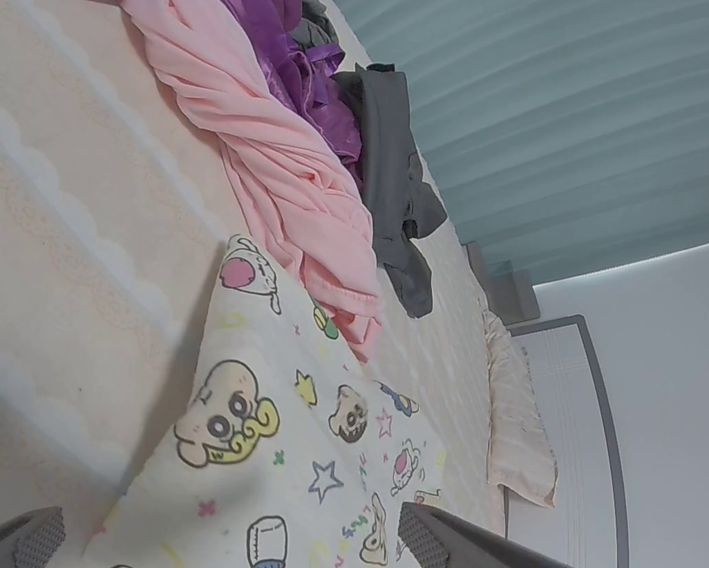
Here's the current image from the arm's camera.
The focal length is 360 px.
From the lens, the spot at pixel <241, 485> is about 5.2 in away.
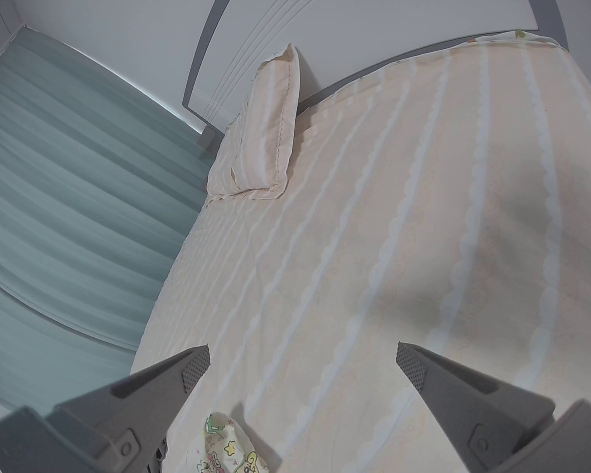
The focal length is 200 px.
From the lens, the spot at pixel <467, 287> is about 5.1 in away.
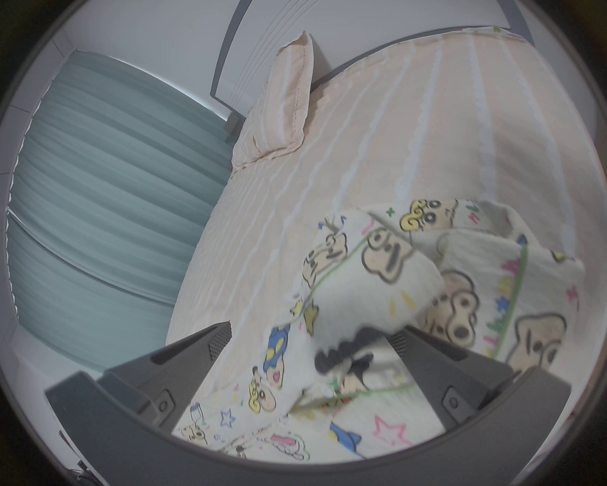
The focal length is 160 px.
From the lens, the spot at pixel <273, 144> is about 16.8 in away.
